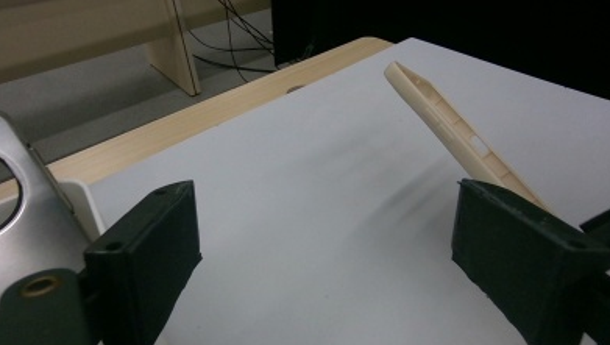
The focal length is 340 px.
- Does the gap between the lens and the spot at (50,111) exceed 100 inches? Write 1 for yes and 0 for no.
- 0
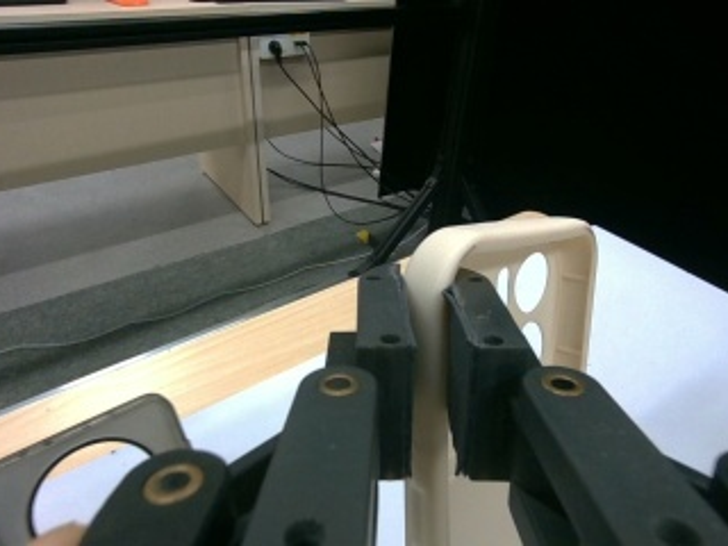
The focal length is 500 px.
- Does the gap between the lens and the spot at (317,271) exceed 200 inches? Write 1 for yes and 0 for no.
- 0
